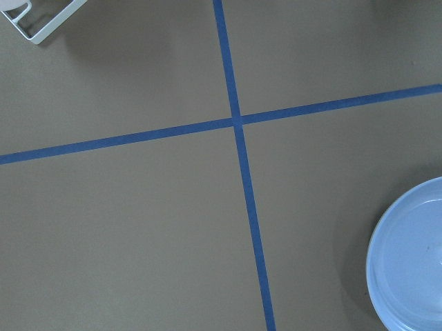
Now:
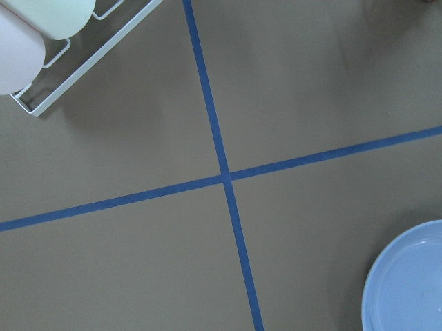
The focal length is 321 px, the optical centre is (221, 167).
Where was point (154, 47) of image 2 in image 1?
out of view
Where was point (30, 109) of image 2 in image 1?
[29, 35]
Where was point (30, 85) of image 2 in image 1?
[29, 9]
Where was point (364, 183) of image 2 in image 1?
[381, 134]
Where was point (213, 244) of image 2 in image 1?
[220, 189]
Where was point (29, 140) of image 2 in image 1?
[28, 69]
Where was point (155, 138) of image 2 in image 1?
[164, 74]
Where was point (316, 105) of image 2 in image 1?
[338, 48]
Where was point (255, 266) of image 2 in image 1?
[261, 213]
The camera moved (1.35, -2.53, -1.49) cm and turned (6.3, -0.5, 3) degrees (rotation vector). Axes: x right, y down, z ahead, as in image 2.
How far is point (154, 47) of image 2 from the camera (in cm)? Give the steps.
Same point in image 1: out of view, so can't triangulate
Depth by eye ≈ 39.0 cm
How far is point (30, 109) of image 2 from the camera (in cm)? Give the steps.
Same point in image 1: (29, 35)
Lens distortion: small
Corrected for the turn = (29, 35) rotated by (-6.3, 0.5, -3) degrees = (34, 85)
Parallax in y = 85 − 109 = -24 px
Pixels from centre = 85 − 167 = -82 px
Depth = (focal length × move down − pixels from centre × move ahead) / parallax = (321 × (-2.53) − (-82) × (-1.49)) / (-24) = (-812.13 − 122.18) / (-24) = -934.31 / (-24) = 38.9 cm
